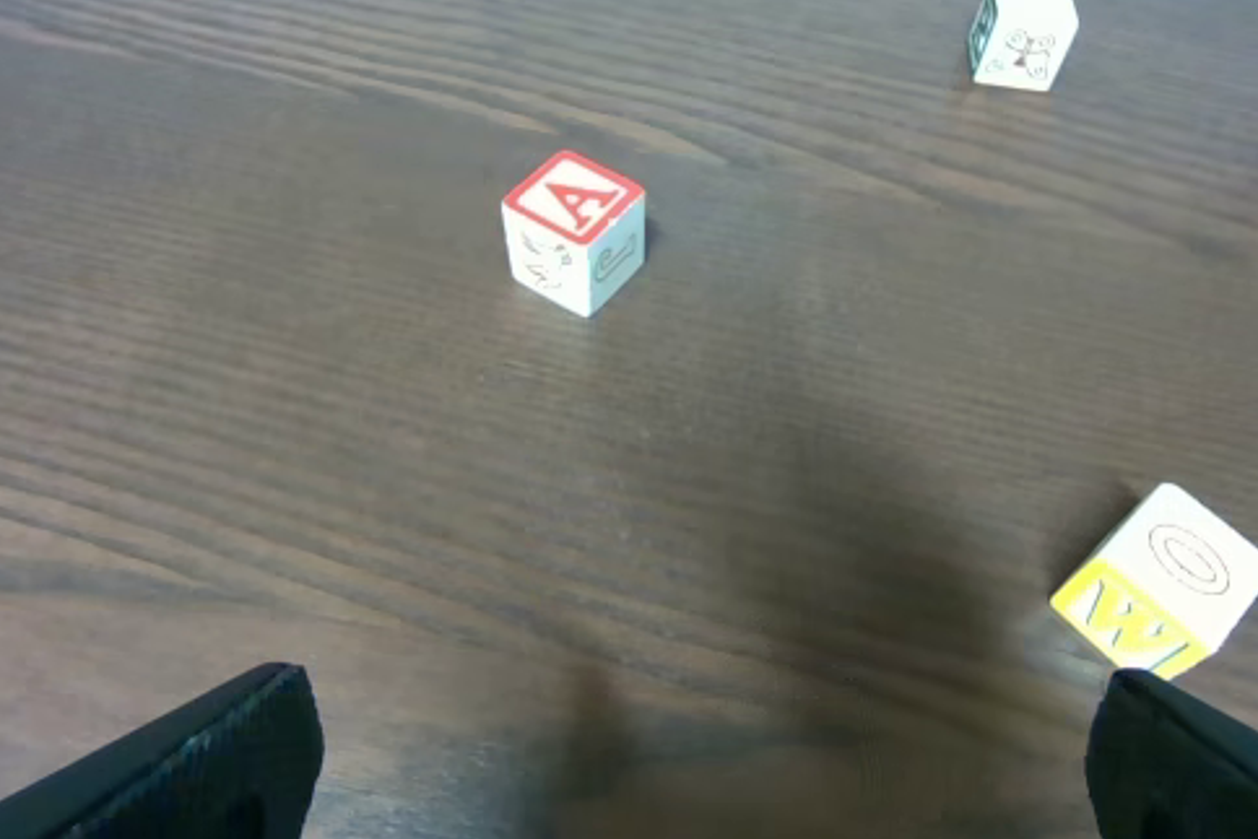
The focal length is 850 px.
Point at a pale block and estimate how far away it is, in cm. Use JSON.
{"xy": [1022, 32], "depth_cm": 31.0}
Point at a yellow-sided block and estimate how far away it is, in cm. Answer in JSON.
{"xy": [1111, 609], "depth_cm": 19.2}
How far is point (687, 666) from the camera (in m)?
0.20
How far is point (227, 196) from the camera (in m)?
0.27
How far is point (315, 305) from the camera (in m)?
0.24
